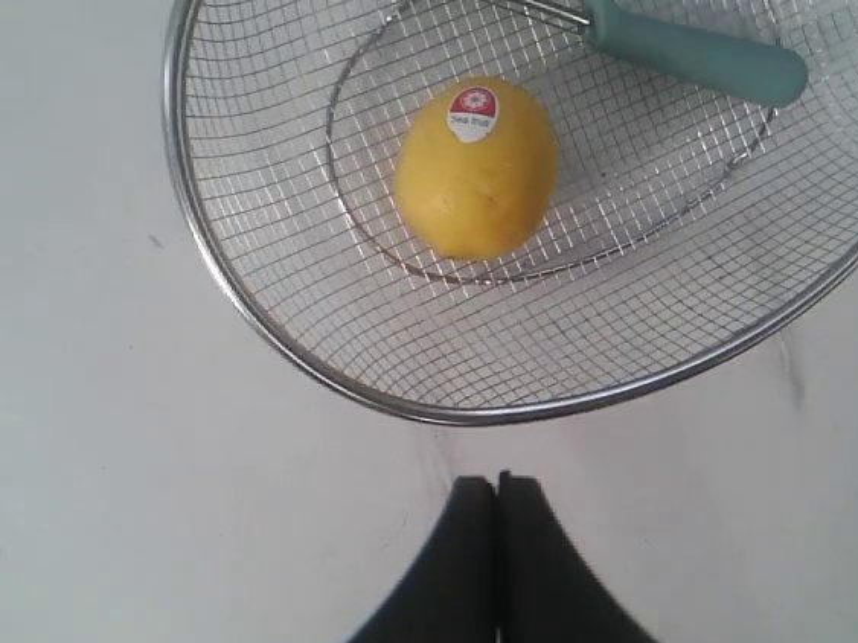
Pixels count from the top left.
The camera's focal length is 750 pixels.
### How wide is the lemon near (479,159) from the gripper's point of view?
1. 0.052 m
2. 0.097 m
1

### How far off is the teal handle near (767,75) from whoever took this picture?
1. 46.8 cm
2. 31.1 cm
2

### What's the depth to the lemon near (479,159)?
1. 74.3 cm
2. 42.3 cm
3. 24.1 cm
3

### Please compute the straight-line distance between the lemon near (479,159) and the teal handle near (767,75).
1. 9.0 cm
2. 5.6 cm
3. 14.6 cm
3

